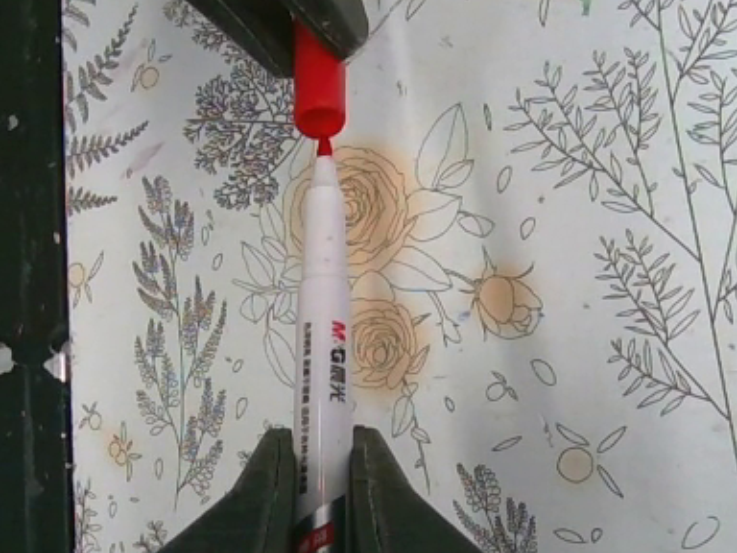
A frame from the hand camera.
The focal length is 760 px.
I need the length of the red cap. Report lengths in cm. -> 2
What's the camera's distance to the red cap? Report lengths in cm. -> 16
